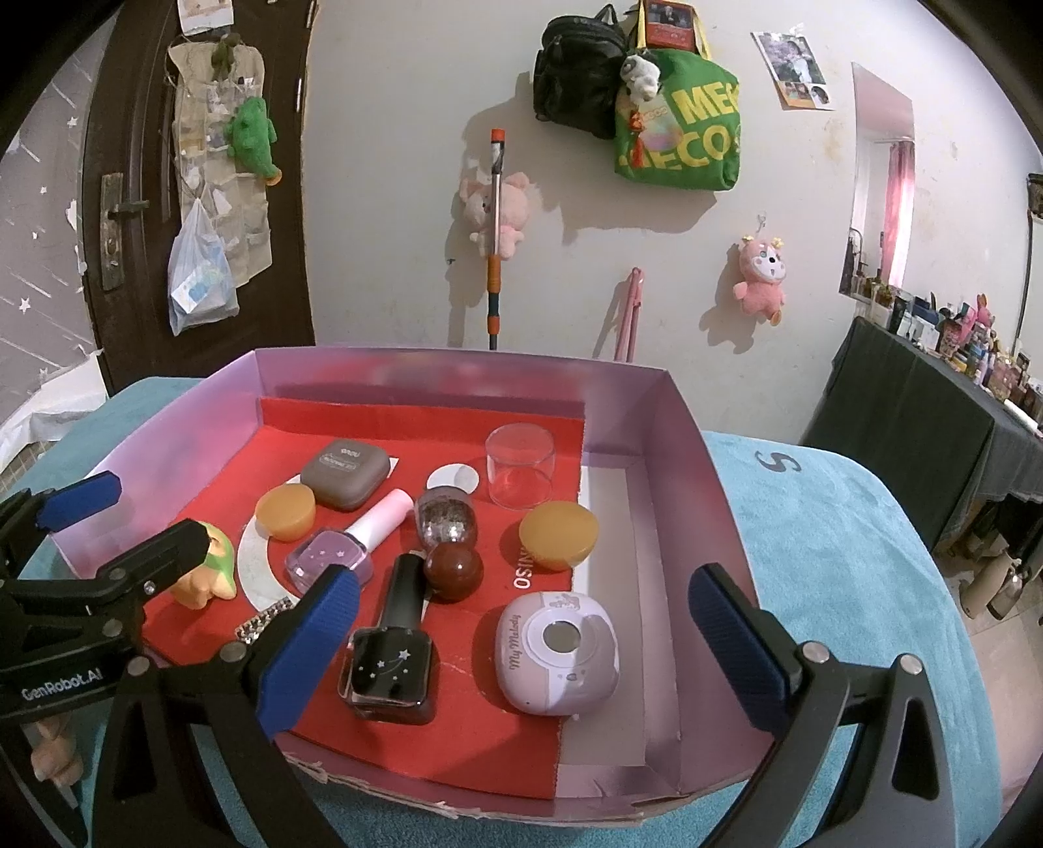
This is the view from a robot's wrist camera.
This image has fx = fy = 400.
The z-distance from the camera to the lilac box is 17.4 cm.
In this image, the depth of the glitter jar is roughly 18.3 cm.
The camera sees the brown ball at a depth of 16.3 cm.
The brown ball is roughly 2.6 cm across.
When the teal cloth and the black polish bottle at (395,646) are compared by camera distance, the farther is the teal cloth.
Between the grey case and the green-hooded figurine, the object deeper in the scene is the grey case.
